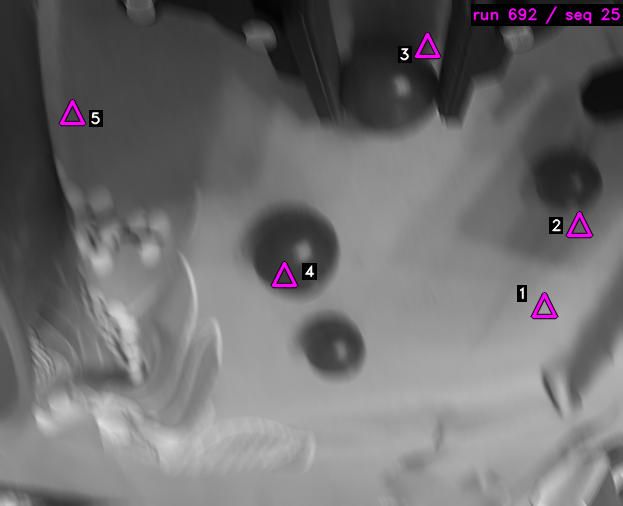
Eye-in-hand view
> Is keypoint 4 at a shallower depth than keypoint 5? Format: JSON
{"result": false}
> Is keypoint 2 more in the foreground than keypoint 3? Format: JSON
{"result": false}
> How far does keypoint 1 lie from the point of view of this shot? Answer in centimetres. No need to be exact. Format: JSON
{"result_cm": 20}
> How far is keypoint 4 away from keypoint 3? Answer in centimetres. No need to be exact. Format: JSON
{"result_cm": 9}
